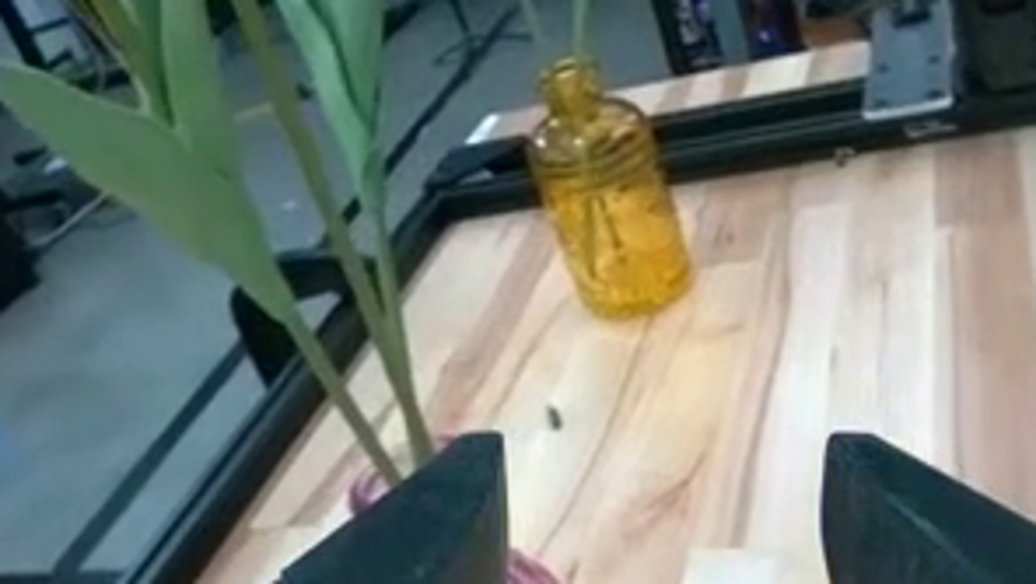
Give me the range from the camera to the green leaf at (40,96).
8.2 inches.
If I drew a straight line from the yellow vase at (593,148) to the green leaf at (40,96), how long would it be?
14.6 inches.
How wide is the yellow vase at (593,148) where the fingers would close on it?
2.4 inches.
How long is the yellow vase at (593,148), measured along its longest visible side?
5.3 inches.
